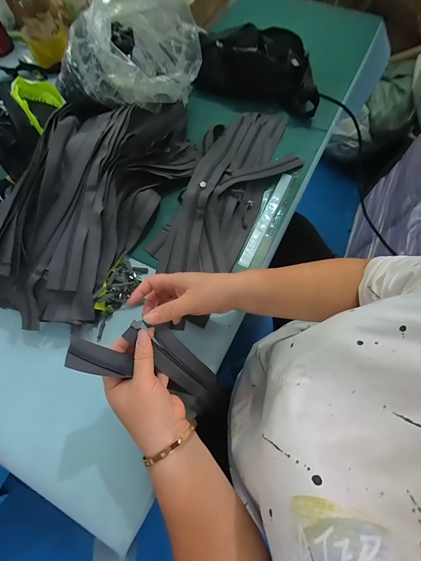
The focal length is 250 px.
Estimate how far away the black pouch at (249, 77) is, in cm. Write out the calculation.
Opposite edges: (200, 65), (319, 98)
Physical size ≈ 26.2 cm
Apparent size = √((319 - 200)² + (98 - 65)²) = 123 px
Distance from the camera = focal length · physical size / apparent size = 250 · 26.2 / 123 = 53.3 cm
